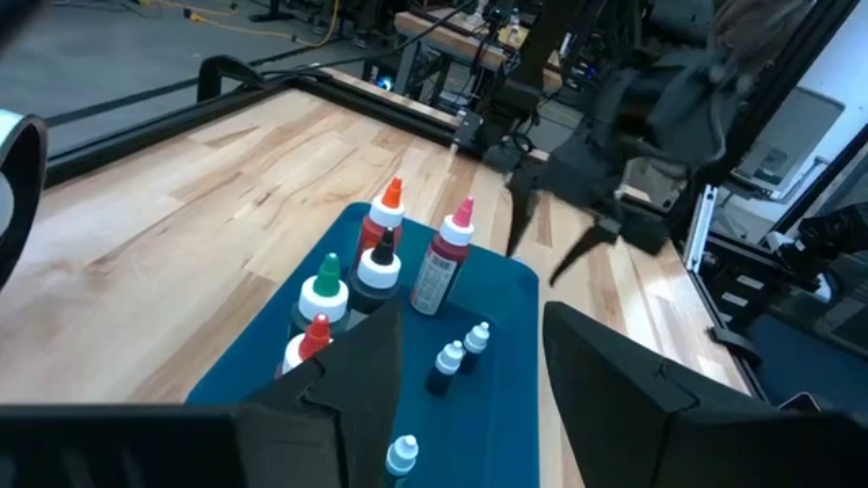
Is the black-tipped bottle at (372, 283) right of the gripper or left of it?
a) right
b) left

b)

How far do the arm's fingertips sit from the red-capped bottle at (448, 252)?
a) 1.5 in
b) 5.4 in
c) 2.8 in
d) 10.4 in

d)

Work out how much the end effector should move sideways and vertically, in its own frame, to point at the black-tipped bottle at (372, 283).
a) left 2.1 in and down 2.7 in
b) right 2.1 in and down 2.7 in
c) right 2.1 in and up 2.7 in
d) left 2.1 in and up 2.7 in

a)

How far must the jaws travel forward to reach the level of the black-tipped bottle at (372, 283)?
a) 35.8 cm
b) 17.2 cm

b)

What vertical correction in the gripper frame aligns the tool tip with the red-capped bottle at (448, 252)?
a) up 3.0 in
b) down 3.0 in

b)

